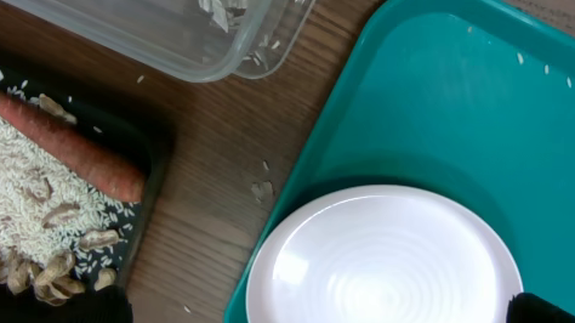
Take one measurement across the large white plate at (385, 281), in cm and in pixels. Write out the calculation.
Actual size ≈ 19.0 cm
Edge pixels: (248, 285), (522, 285)
Size in the image = 522 - 248 = 274 px
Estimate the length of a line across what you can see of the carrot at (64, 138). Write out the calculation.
Actual size ≈ 2.1 cm
Edge pixels: (53, 154), (72, 128)
Size in the image = √((72 - 53)² + (154 - 128)²) = 32 px
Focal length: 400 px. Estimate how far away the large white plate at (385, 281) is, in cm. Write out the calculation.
Depth = focal length × actual size / size in the image = 400 × 19.0 / 274 = 27.7 cm
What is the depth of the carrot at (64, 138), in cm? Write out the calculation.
Depth = focal length × actual size / size in the image = 400 × 2.1 / 32 = 26.2 cm
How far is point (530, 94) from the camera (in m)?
0.24
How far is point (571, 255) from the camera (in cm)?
26.8
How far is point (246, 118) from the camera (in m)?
0.26
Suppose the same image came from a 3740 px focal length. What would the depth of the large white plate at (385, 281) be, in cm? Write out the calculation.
Depth = focal length × actual size / size in the image = 3740 × 19.0 / 274 = 259.3 cm
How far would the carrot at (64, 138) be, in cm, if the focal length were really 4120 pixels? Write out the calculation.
Depth = focal length × actual size / size in the image = 4120 × 2.1 / 32 = 270.4 cm
